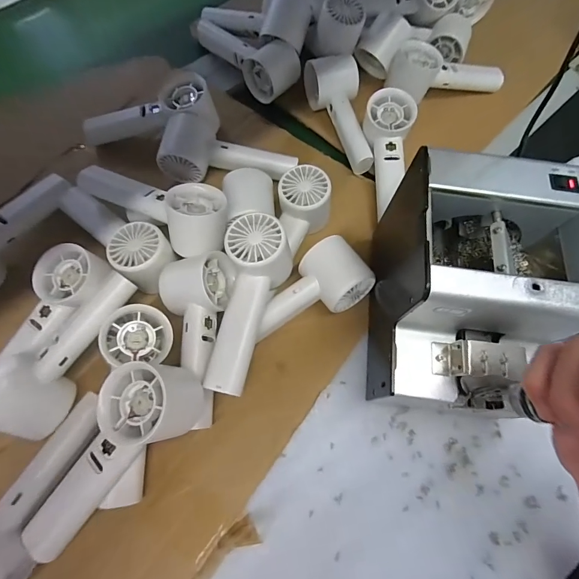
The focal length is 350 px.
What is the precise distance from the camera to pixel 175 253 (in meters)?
0.35

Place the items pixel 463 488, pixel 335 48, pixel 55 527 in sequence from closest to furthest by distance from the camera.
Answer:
1. pixel 55 527
2. pixel 463 488
3. pixel 335 48

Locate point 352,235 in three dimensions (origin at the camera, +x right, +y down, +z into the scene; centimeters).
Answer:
(7.3, -6.2, 39.8)

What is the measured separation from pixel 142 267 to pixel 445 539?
36.0 cm

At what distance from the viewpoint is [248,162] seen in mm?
396

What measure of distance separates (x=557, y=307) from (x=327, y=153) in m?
0.32

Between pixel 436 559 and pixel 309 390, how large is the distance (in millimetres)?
170

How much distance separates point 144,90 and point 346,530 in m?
0.60

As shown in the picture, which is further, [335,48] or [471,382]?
[335,48]

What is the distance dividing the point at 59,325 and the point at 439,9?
0.59 metres

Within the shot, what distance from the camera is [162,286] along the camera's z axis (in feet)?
1.08

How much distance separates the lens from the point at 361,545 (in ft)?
0.95

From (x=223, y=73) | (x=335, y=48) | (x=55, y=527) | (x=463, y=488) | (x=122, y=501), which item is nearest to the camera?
(x=55, y=527)

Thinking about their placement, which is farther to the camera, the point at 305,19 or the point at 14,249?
the point at 305,19

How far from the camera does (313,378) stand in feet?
1.09

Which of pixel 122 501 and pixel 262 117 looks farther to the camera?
pixel 262 117

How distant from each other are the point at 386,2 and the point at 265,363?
19.36 inches

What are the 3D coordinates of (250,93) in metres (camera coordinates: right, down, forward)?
(-0.053, -0.269, 0.475)

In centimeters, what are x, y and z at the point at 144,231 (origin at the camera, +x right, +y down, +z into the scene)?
(-14.2, -5.6, 33.8)

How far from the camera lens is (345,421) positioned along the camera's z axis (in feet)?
1.06

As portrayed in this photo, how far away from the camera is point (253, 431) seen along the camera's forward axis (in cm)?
29.7

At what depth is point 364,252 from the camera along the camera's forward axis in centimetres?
38.4

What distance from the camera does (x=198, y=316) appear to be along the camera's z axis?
0.31m
